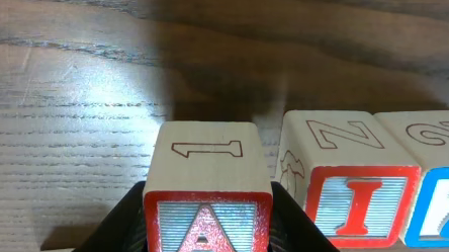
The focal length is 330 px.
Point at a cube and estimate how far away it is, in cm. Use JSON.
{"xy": [207, 189], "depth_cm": 7.4}
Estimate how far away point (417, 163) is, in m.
0.085
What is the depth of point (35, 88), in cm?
10.7
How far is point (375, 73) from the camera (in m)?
0.107
